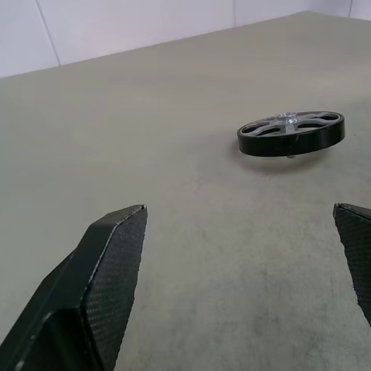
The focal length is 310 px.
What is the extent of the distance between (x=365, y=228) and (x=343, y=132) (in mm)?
158

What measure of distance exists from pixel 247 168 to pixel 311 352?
5.28 inches

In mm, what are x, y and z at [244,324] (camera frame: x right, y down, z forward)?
(25, 59, 127)

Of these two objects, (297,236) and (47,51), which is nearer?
(297,236)

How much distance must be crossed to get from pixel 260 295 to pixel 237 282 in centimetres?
1.3

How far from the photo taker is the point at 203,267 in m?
0.155

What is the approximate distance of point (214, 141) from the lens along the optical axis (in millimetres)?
257

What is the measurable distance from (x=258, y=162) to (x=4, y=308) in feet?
0.591

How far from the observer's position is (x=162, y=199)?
0.204 meters

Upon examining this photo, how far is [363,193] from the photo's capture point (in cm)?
18.7

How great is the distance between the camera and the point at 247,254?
0.515ft

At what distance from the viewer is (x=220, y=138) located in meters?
0.262

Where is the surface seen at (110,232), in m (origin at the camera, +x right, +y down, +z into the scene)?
(-0.018, 0.011, 0.074)

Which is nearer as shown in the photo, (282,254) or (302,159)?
(282,254)

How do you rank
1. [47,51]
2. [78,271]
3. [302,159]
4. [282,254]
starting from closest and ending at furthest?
[78,271] → [282,254] → [302,159] → [47,51]

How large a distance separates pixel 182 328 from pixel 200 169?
122 mm

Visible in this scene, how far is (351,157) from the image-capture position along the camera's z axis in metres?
0.220

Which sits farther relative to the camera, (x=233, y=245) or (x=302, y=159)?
(x=302, y=159)

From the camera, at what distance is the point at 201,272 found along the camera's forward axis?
15.2 cm

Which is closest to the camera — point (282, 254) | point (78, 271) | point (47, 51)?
point (78, 271)

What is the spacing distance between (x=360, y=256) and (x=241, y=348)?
66mm

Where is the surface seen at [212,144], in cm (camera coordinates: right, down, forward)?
(2.4, -3.5, 25.5)

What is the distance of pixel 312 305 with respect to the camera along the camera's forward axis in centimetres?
12.8
